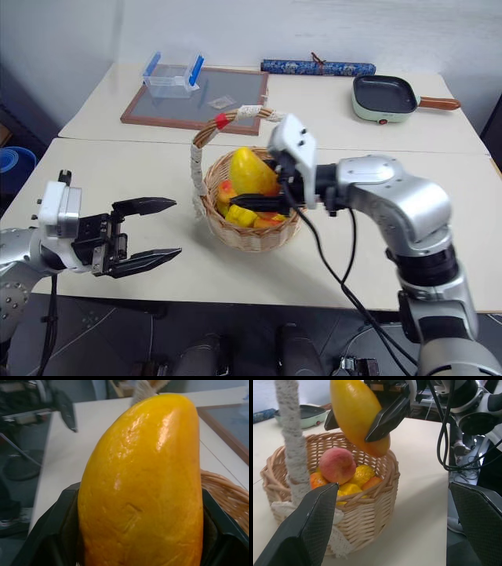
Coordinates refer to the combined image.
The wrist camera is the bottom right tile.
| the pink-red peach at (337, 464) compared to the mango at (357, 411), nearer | The mango. |
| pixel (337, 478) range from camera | 10.2 inches. |
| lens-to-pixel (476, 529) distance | 3.0 inches. |
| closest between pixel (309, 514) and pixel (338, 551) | Pixel (309, 514). |
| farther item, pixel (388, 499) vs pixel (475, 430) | Pixel (475, 430). |
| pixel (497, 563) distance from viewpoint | 2.5 inches. |
